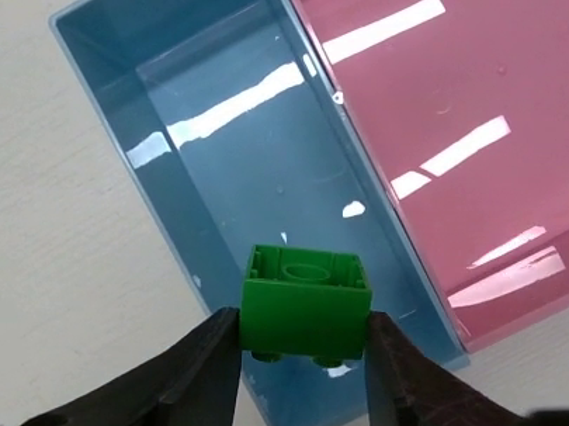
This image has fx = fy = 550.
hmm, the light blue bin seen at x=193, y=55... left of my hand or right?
left
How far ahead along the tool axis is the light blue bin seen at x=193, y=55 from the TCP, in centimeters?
14.5 cm
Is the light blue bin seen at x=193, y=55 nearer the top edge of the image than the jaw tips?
yes
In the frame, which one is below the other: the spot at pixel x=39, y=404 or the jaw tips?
the spot at pixel x=39, y=404
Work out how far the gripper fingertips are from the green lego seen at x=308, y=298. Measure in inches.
0.6 in
